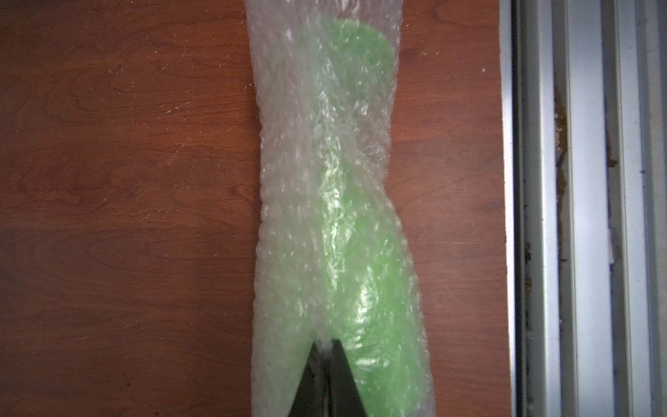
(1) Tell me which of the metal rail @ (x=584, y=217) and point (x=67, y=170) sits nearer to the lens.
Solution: metal rail @ (x=584, y=217)
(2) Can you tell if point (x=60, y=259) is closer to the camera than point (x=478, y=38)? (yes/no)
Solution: No
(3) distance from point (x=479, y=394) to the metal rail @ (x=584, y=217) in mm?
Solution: 132
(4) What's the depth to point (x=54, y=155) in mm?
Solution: 217
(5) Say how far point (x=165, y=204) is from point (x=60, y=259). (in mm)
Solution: 115
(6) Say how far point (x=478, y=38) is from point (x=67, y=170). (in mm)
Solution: 361
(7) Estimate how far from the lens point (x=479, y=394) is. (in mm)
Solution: 157
